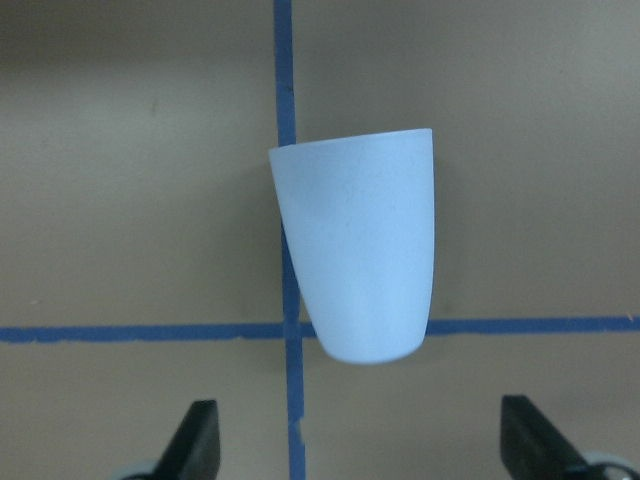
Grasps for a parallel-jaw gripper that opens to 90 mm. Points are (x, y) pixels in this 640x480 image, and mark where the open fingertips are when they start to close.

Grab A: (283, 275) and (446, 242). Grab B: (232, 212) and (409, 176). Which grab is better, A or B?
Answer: A

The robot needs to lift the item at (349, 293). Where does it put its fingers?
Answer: [[273, 260], [449, 234]]

